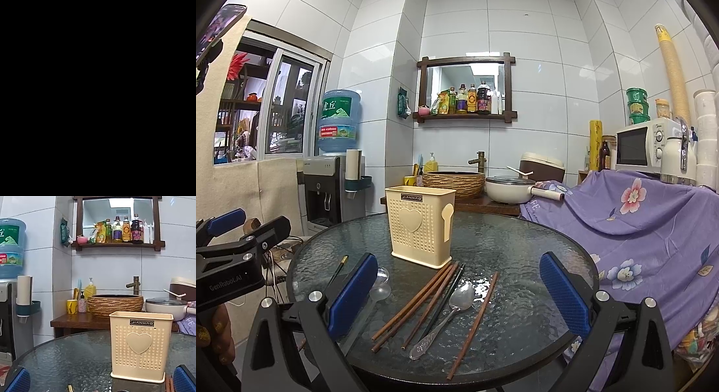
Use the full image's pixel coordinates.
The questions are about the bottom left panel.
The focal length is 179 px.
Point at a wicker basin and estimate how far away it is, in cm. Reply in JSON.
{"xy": [116, 304], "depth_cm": 105.7}
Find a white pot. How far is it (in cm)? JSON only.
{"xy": [164, 308], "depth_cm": 100.1}
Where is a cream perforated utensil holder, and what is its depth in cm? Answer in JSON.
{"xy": [141, 347], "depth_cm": 38.3}
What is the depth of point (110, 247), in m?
1.418
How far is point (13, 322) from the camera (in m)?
0.942
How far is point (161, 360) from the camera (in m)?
0.374
